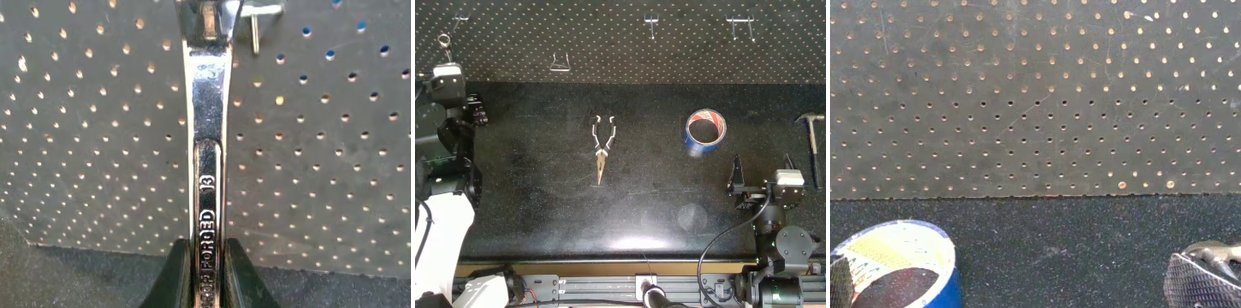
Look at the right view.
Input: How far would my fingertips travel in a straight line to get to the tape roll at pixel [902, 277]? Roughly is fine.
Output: 8 inches
